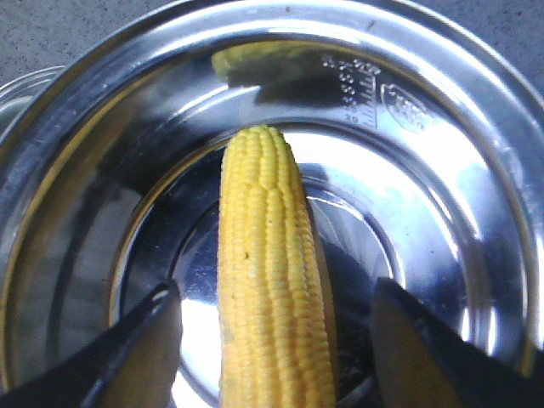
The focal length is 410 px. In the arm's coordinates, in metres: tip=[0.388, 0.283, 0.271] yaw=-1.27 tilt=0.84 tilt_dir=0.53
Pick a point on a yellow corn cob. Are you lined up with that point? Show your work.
Yellow corn cob: at (267, 280)
Going straight down, the gripper lands at: (308, 329)
Gap right in the image ≈ -0.014 m
Gap up in the image ≈ 0.019 m
Image right, in the arm's axes = (cos(yaw), sin(yaw)) = (cos(-1.27), sin(-1.27)) = (0.296, -0.955)
Image up, in the arm's axes = (-sin(yaw), cos(yaw)) = (0.955, 0.296)
Move = gap right * image right + gap up * image up = -0.014 * (0.296, -0.955) + 0.019 * (0.955, 0.296) = (0.014, 0.019) m
New position = tip + move = (0.388, 0.283) + (0.014, 0.019) = (0.402, 0.302) m
Length of the move = sqrt(0.014^2 + 0.019^2) = 0.024 m
Lined up (within 0.02 m)? 0.024 >= 0.02, so no
